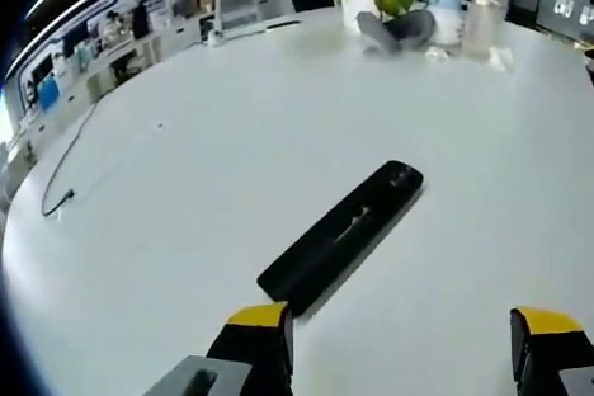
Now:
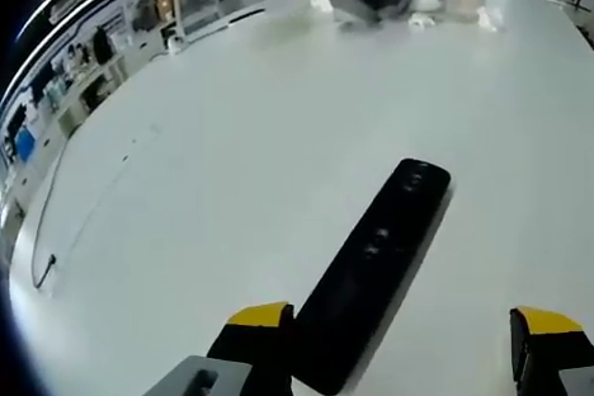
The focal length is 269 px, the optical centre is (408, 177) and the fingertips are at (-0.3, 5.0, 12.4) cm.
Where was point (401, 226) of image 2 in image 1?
[377, 211]
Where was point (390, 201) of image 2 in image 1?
[372, 190]
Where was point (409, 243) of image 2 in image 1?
[373, 227]
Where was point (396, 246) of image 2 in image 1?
[367, 224]
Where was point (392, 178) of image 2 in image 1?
[376, 175]
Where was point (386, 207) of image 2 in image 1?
[367, 194]
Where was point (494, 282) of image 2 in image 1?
[444, 277]
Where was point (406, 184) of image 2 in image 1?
[391, 180]
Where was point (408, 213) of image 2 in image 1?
[382, 201]
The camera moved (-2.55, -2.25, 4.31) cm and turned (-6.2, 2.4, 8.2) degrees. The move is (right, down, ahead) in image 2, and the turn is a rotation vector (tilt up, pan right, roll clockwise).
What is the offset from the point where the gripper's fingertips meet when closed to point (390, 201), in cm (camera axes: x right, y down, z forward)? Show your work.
Match in image 1: (372, 190)
Lens distortion: small
Corrected for the turn = (372, 190) rotated by (6.2, -2.4, -8.2) degrees = (361, 167)
Shift in y = 167 − 201 = -34 px
Pixels from centre = 167 − 177 = -10 px
Depth = (focal length × move down − pixels from centre × move ahead) ÷ shift = (269 × (-2.25) − (-10) × 4.31) ÷ (-34) = (-605.25 − (-43.1)) ÷ (-34) = -562.15 ÷ (-34) = 16.5 cm
Right of the camera = (x − centre x) × depth ÷ focal length = (390 − 408) × 16.5 ÷ 269 = -1.1 cm
Down from the camera = (y − centre y) × depth ÷ focal length = (201 − 177) × 16.5 ÷ 269 = 1.5 cm
From the fingertips = (right, down, depth) − fingertips = (-1.1, 1.5, 16.5) − (-0.3, 5.0, 12.4) = (-0.8, -3.5, 4.1) cm
If I closed now, would that point be between the fingertips? no
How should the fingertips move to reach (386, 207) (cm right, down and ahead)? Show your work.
Match in image 1: (367, 194)
Lens distortion: small
Corrected for the turn = (367, 194) rotated by (6.2, -2.4, -8.2) degrees = (356, 171)
Shift in y = 171 − 207 = -36 px
Pixels from centre = 171 − 177 = -6 px
Depth = (focal length × move down − pixels from centre × move ahead) ÷ shift = (269 × (-2.25) − (-6) × 4.31) ÷ (-36) = (-605.25 − (-25.86)) ÷ (-36) = -579.39 ÷ (-36) = 16.1 cm
Right of the camera = (x − centre x) × depth ÷ focal length = (386 − 408) × 16.1 ÷ 269 = -1.3 cm
Down from the camera = (y − centre y) × depth ÷ focal length = (207 − 177) × 16.1 ÷ 269 = 1.8 cm
From the fingertips = (right, down, depth) − fingertips = (-1.3, 1.8, 16.1) − (-0.3, 5.0, 12.4) = (-1.0, -3.2, 3.7) cm
If I closed now, would that point be between the fingertips? no
